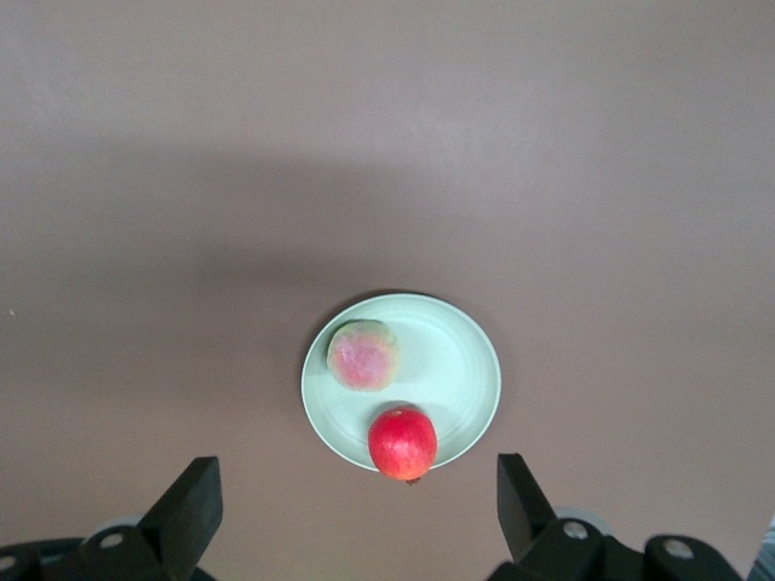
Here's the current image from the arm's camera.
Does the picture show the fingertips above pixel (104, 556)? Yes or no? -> yes
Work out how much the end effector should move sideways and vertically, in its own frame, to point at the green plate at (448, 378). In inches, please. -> right: 3.2, then down: 3.3
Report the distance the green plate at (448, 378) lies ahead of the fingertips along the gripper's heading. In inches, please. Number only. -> 14.8
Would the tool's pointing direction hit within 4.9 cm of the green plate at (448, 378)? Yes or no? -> no
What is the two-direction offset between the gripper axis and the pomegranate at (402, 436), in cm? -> right: 2.7, then down: 13.5
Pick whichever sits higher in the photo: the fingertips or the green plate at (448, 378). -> the green plate at (448, 378)
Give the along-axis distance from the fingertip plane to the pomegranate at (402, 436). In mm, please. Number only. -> 330
